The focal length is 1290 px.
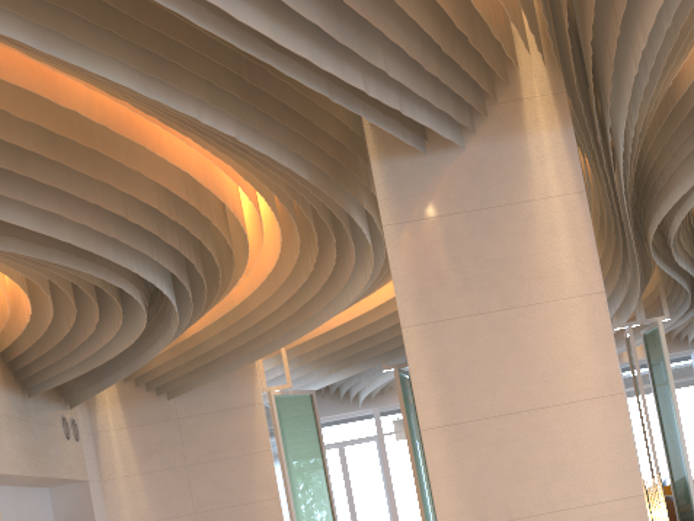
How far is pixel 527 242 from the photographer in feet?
25.6

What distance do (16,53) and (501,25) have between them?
8.63ft

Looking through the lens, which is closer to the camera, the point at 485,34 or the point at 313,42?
the point at 313,42

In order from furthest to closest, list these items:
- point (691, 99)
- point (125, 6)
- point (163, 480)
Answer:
point (163, 480) > point (691, 99) > point (125, 6)

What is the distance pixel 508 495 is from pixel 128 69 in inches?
127

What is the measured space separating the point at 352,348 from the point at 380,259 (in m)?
6.22

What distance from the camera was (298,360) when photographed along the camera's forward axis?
1856cm

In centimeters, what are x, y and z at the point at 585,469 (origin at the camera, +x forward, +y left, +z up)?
(752, -141, -123)

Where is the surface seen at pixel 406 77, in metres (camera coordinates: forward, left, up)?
(6.93, -0.32, 0.94)

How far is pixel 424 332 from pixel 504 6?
1.93 metres

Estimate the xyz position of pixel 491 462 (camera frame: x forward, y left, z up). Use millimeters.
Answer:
(7568, -844, -1188)

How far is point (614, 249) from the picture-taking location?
14685 millimetres

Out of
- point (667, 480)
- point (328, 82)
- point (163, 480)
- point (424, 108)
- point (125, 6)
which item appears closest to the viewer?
point (125, 6)

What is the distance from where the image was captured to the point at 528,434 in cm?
758

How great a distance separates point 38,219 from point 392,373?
11.9m

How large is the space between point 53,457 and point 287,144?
919 centimetres

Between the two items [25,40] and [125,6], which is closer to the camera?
[25,40]

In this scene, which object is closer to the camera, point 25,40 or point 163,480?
point 25,40

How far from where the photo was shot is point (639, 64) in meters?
7.58

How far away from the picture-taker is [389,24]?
6.49 m

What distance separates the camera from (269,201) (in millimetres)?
10279

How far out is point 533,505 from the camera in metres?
7.50

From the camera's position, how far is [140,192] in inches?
350
